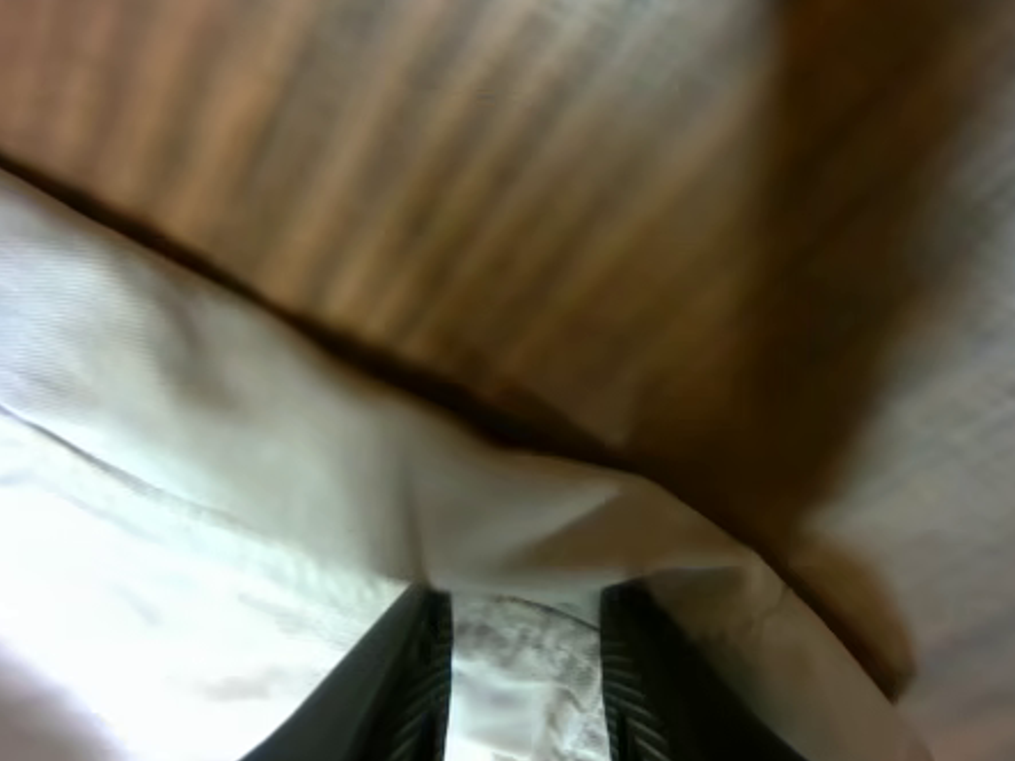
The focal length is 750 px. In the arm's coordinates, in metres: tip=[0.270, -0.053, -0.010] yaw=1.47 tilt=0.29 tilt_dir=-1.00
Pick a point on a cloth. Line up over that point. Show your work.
Cloth: pixel (127, 503)
Where the gripper would land: (525, 617)
Offset right in the image ≈ -0.061 m
Offset up in the image ≈ 0.003 m
Image right, in the arm's axes = (cos(yaw), sin(yaw)) = (cos(1.47), sin(1.47)) = (0.101, 0.995)
Image up, in the arm's axes = (-sin(yaw), cos(yaw)) = (-0.995, 0.101)
Move = offset right × image right + offset up × image up = -0.061 × (0.101, 0.995) + 0.003 × (-0.995, 0.101) = (-0.009, -0.060) m
Target = tip + move = (0.270, -0.053) + (-0.009, -0.060) = (0.261, -0.113) m
Length of the move = √((-0.009)² + (-0.060)²) = 0.061 m
Already lined up (within 0.02 m)? 0.061 ≥ 0.02, so no
